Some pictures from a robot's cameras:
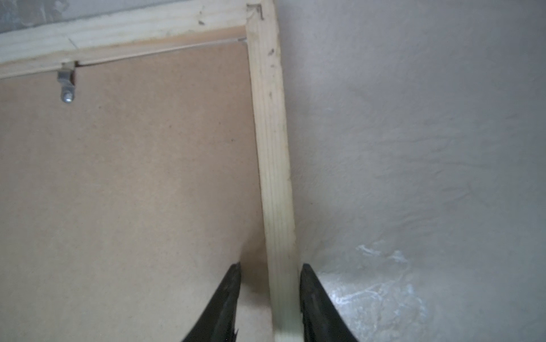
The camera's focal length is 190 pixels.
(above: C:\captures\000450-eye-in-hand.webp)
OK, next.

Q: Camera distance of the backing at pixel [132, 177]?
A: about 10.6 cm
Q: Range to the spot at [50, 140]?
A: about 10.9 cm
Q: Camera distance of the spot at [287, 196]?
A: about 9.1 cm
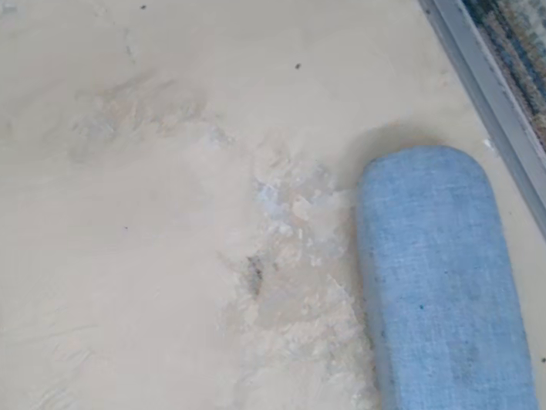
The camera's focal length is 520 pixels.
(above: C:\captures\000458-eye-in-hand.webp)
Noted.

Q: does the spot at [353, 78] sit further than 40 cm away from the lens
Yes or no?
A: no
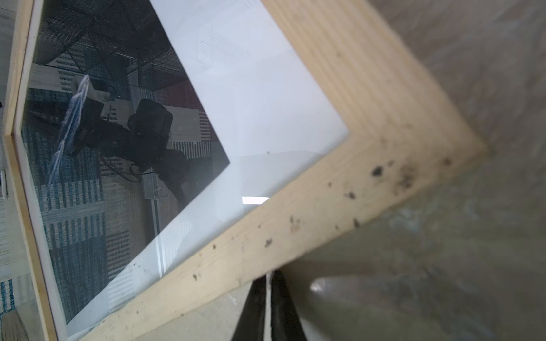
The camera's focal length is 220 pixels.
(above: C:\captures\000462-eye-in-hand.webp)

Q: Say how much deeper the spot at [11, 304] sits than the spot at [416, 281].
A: about 48.9 cm
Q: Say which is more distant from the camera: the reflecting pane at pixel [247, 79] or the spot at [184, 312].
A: the spot at [184, 312]
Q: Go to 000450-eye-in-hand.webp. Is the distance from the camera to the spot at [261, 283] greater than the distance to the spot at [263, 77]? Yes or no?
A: yes
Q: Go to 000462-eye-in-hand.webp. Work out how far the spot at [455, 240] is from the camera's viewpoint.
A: about 6.5 cm
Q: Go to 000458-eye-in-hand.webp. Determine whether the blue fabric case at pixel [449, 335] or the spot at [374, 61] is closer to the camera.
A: the blue fabric case at pixel [449, 335]
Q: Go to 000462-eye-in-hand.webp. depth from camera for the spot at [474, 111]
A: about 5.9 cm
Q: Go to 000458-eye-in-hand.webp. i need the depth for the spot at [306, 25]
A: about 33.3 cm
